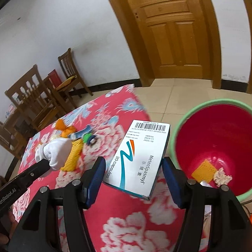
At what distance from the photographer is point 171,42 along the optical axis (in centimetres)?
105.2

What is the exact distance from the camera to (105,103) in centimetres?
38.8

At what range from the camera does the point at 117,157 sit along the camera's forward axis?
0.12 metres

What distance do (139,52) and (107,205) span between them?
143.2cm

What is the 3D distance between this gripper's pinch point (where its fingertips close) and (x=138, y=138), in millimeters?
25

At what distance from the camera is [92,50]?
4.488 feet

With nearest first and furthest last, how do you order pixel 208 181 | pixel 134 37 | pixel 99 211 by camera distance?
pixel 99 211
pixel 208 181
pixel 134 37

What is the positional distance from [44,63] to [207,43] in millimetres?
2944

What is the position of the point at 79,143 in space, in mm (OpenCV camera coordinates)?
(-114, 42, 276)

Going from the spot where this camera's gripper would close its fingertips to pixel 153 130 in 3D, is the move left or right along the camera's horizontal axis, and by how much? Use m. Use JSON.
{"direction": "right", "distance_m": 0.021}

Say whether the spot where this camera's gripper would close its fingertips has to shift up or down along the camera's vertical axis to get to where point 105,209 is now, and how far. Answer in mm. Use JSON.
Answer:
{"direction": "down", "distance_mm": 95}

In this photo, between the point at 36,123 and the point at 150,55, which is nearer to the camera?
the point at 36,123

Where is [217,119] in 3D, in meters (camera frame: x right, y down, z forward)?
(0.251, -0.021, 0.257)

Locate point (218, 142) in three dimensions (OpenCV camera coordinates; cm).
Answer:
(31.0, 5.5, 31.2)

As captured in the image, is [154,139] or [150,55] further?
[150,55]

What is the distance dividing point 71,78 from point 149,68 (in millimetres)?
1210

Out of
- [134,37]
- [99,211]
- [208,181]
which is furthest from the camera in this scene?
[134,37]

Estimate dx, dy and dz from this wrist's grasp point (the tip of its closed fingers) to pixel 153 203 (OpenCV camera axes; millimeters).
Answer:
(28, 72, 12)

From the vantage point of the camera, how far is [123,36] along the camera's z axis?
1063mm

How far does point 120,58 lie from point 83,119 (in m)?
1.26

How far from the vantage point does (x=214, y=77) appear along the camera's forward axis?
919mm

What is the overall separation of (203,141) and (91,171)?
368 mm

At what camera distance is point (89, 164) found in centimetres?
23.3

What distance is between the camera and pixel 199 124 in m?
0.28

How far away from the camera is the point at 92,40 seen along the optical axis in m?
1.23

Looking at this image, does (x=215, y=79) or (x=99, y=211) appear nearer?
(x=99, y=211)

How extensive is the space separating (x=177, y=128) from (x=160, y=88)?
1.22 meters
